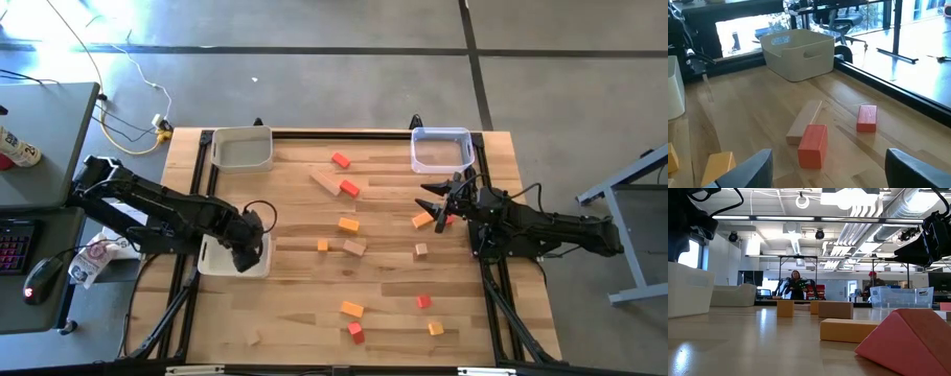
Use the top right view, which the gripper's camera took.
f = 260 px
Ignoring left-right and up-down, how far ahead of the fingers along the approach axis is the smaller red cube seen at 867,118? No need to be exact. Don't use digits.

Two hundred eighty millimetres

How far do the fingertips need to slide left or right to match up with the smaller red cube seen at 867,118? No need to be exact. Don't use digits.

Eighty-two millimetres right

What forward distance along the gripper's pointing direction separates the fingertips from the red wooden block seen at 812,145? No need to be exact. Don't use digits.

One hundred ninety-eight millimetres

What's the lateral misalignment of the red wooden block seen at 812,145 relative to the jaws? No need to be exact. Don't use digits.

Five millimetres left

